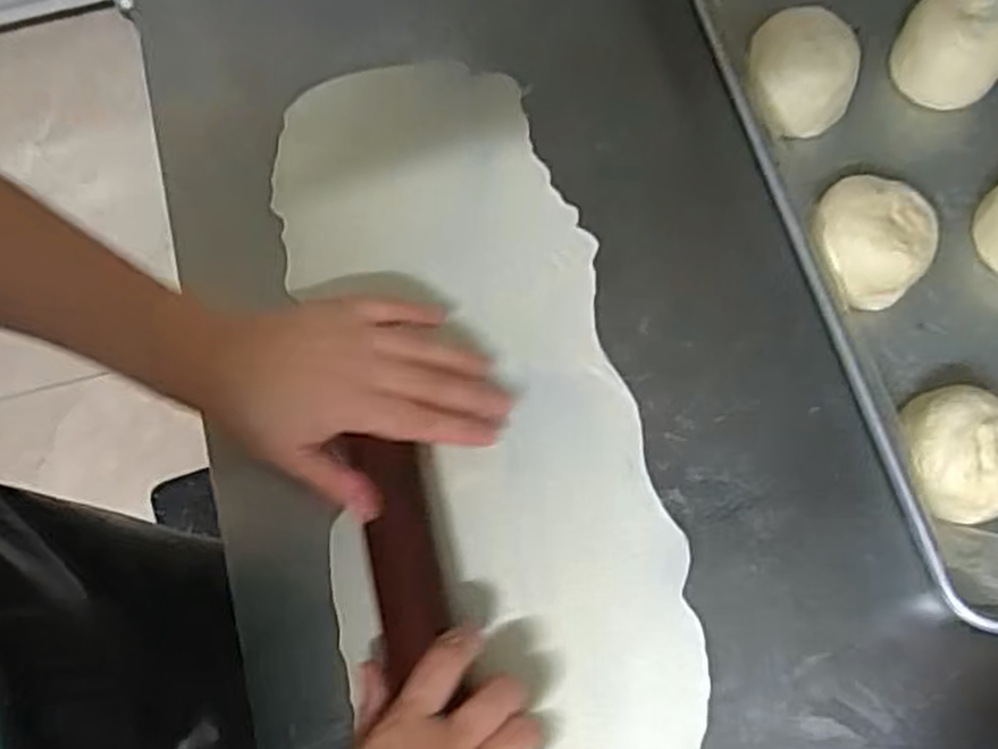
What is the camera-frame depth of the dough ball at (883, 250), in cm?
49.7
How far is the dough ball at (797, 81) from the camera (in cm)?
52.4
